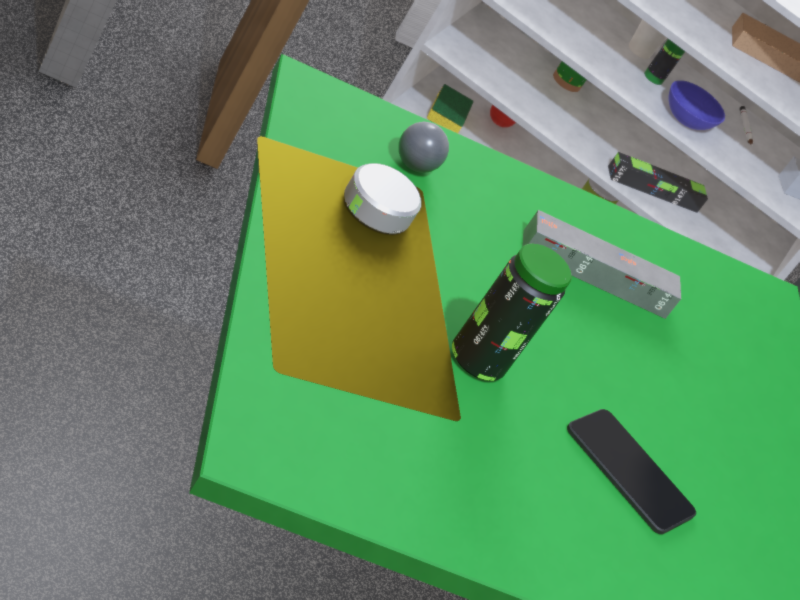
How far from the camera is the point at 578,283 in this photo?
2164 mm

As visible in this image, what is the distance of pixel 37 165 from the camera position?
3312 millimetres

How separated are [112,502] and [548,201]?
959mm

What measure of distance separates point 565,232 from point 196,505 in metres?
1.00

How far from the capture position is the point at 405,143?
2.13 m

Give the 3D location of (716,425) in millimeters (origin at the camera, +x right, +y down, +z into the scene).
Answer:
(366, 145, 2091)

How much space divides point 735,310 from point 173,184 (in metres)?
1.47

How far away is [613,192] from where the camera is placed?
351.7 cm

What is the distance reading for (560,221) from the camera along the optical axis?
2.17m

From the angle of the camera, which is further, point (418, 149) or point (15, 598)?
point (15, 598)

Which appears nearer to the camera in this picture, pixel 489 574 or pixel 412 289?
pixel 489 574

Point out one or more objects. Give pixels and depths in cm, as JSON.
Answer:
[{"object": "box", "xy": [607, 265], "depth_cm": 215.3}, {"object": "phone", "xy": [631, 471], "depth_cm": 194.2}]

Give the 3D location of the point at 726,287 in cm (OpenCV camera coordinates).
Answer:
(41.9, -1.6, 231.6)

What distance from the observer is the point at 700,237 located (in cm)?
353.4

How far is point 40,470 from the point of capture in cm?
280.6

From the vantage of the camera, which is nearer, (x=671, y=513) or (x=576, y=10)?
(x=671, y=513)

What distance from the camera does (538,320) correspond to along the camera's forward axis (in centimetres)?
188.8

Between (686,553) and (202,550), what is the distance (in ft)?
3.72
